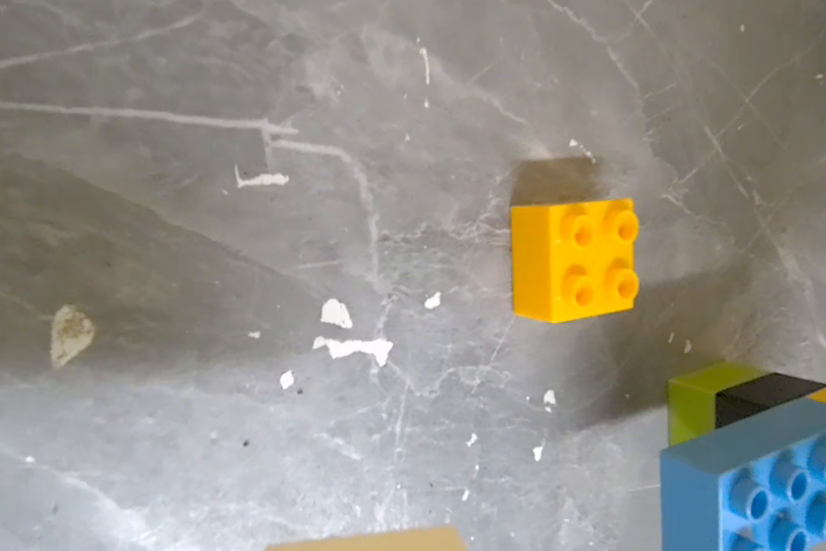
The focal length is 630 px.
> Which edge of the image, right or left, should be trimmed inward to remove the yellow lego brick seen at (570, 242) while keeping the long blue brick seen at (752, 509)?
left
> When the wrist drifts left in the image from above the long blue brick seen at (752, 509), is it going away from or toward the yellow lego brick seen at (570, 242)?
toward
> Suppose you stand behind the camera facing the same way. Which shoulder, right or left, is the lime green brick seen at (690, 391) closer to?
right
